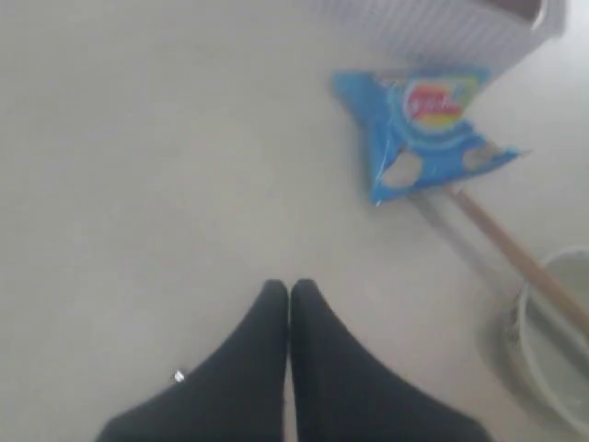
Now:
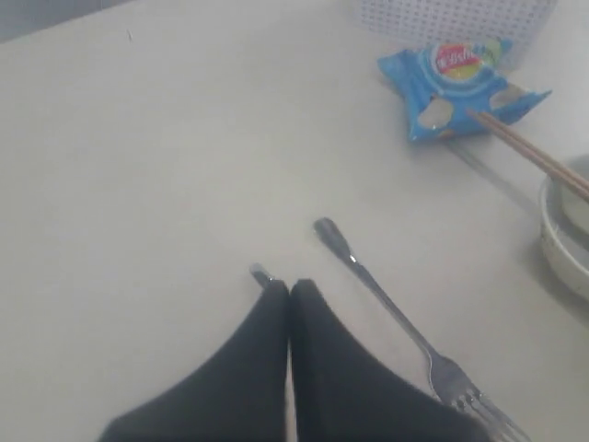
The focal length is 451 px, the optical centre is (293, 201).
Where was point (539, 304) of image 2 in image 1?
[493, 405]
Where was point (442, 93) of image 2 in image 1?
[411, 144]
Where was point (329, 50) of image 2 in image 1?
[270, 38]
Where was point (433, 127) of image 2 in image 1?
[399, 188]
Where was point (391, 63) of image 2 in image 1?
[353, 84]
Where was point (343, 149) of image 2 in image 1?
[289, 199]
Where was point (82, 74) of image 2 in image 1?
out of view
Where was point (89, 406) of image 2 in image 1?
out of view
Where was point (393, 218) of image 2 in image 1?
[346, 299]
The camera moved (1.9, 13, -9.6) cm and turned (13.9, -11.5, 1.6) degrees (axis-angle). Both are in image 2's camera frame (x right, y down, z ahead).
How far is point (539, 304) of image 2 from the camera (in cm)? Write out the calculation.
Same point in image 1: (493, 405)
Lens distortion: small
Corrected for the turn = (493, 405) rotated by (-13.9, 11.5, -1.6) degrees = (673, 590)
Shift in y = 590 − 304 = 286 px
Pixels from centre = 590 − 201 = 389 px
Depth = (focal length × move down − pixels from centre × move ahead) ÷ shift = (451 × 13 − 389 × (-9.6)) ÷ 286 = (5863 − (-3734.4)) ÷ 286 = 9597.4 ÷ 286 = 33.6 cm
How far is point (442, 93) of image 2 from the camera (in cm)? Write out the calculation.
Same point in image 1: (411, 144)
Lens distortion: small
Corrected for the turn = (411, 144) rotated by (-13.9, 11.5, -1.6) degrees = (514, 249)
Shift in y = 249 − 93 = 156 px
Pixels from centre = 249 − 201 = 48 px
Depth = (focal length × move down − pixels from centre × move ahead) ÷ shift = (451 × 13 − 48 × (-9.6)) ÷ 156 = (5863 − (-460.8)) ÷ 156 = 6323.8 ÷ 156 = 40.5 cm
